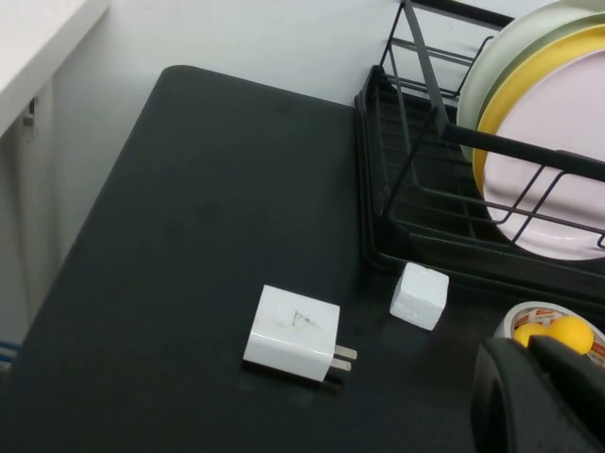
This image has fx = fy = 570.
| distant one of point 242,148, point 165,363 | point 242,148 |
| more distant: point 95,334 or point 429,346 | point 429,346 |
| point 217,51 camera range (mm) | 684 |
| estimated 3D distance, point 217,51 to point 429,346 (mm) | 448 |
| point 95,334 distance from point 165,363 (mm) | 46 |
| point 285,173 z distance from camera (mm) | 547 |
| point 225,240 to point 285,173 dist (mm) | 127 |
